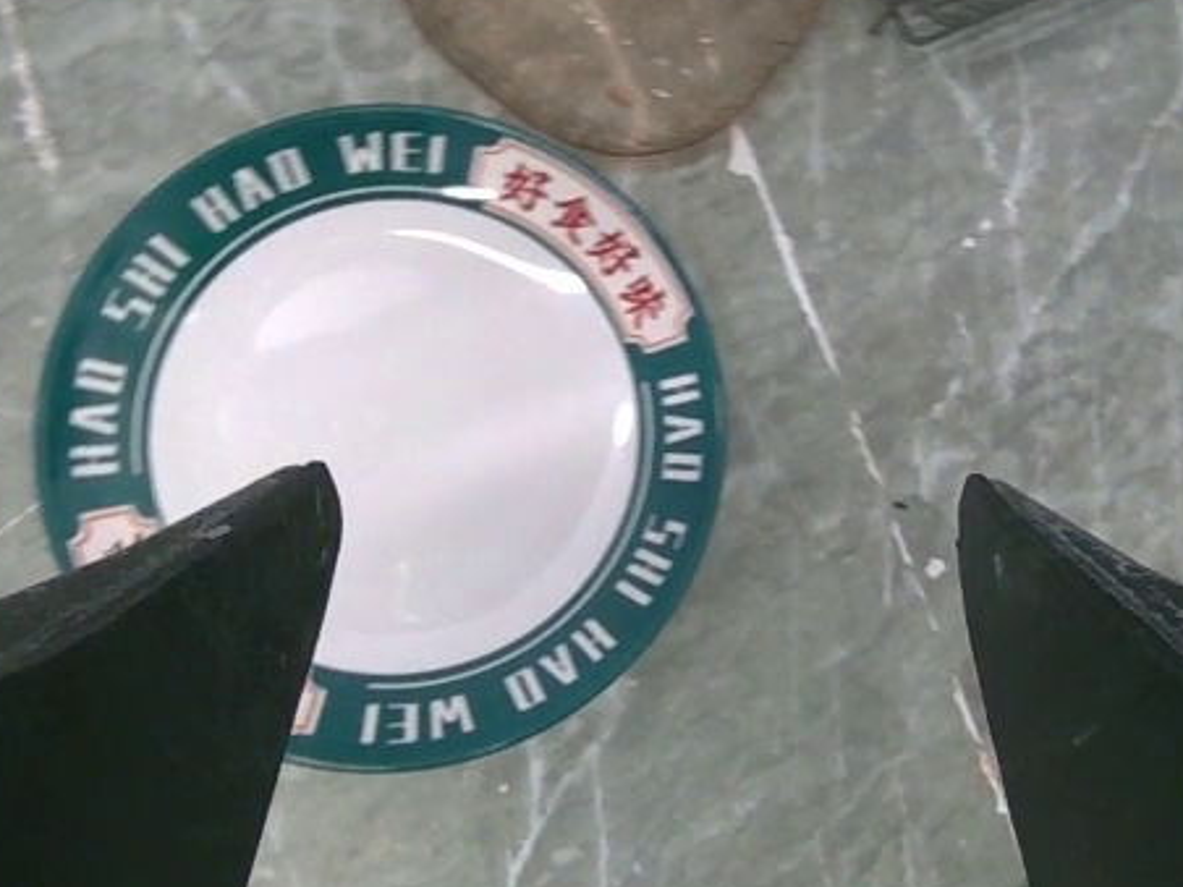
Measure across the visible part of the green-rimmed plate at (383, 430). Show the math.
True size ≈ 20.1 cm
Opposite edges: (135, 207), (654, 639)
Size in pixels = sqrt((654 - 135)^2 + (639 - 207)^2) = 675 px
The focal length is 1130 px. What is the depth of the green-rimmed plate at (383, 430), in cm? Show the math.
Depth = focal length * true size / size in pixels = 1130 * 20.1 / 675 = 33.6 cm
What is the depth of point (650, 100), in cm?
40.8
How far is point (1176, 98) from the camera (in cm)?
45.5
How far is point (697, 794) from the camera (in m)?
0.370
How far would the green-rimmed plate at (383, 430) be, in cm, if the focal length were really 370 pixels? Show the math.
Depth = focal length * true size / size in pixels = 370 * 20.1 / 675 = 11.0 cm
